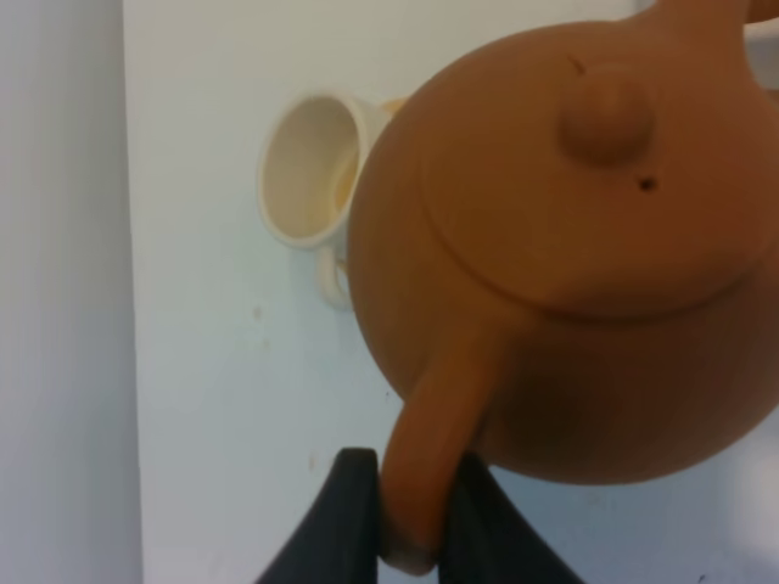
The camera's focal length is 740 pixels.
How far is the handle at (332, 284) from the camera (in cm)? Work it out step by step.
Real size ≈ 2.1 cm
Opposite edges: (320, 248), (340, 309)
Size in pixels = √((340 − 320)² + (309 − 248)²) = 64 px
Depth = focal length × real size / size in pixels = 740 × 2.1 / 64 = 24.3 cm
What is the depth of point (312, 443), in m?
0.290
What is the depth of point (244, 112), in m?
0.338
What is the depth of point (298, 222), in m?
0.263
